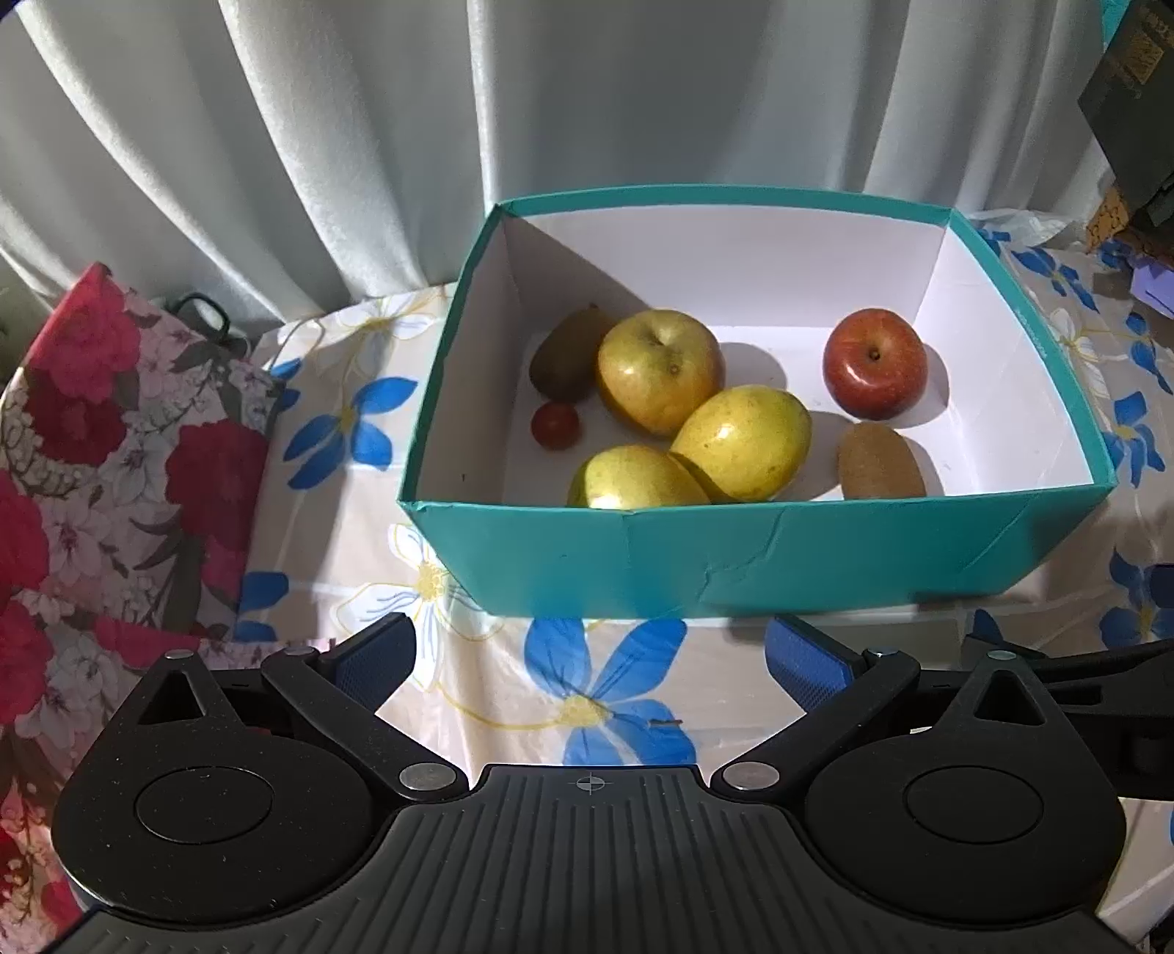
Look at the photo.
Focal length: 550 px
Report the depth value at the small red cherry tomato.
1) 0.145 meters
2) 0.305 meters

2)

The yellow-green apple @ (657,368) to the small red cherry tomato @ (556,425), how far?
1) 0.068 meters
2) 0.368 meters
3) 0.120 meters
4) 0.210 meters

1)

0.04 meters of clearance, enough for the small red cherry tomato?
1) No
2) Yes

2)

